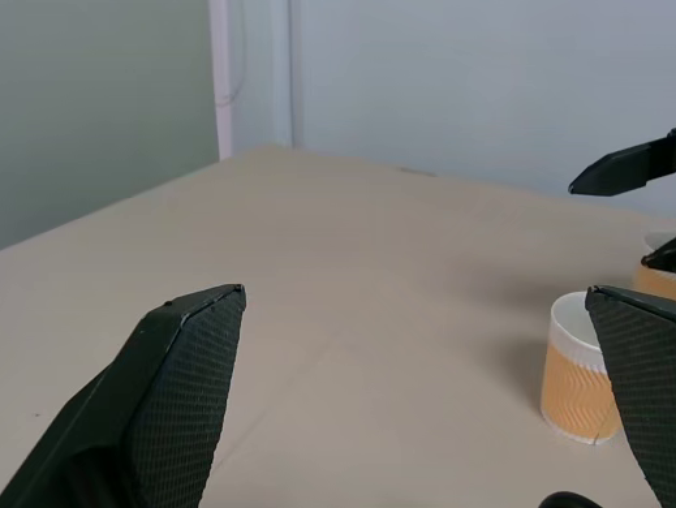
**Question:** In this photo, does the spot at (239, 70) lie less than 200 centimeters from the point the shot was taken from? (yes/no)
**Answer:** Yes

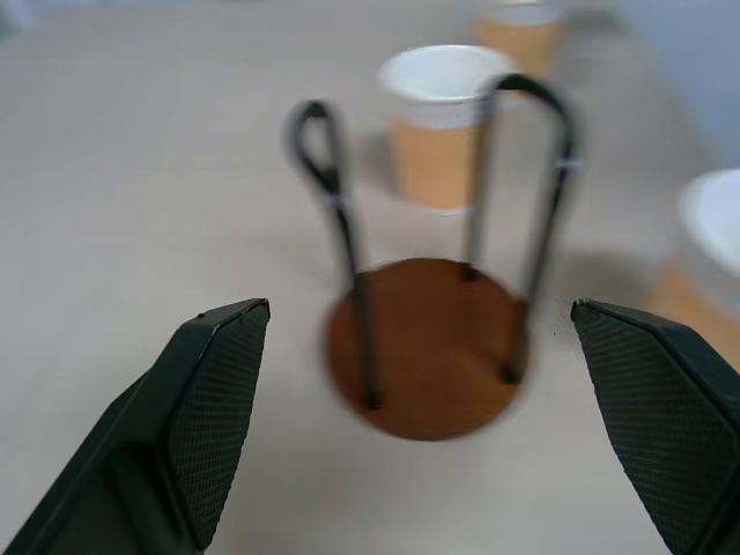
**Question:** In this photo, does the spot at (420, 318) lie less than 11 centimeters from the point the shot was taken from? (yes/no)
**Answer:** No

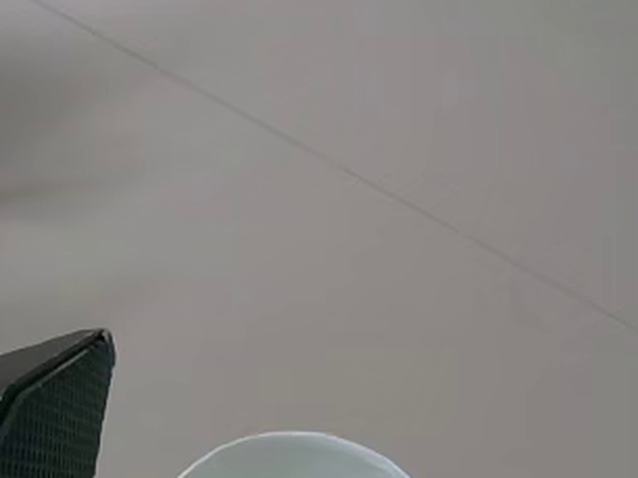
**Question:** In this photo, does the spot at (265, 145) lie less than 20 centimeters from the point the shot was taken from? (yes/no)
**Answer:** No

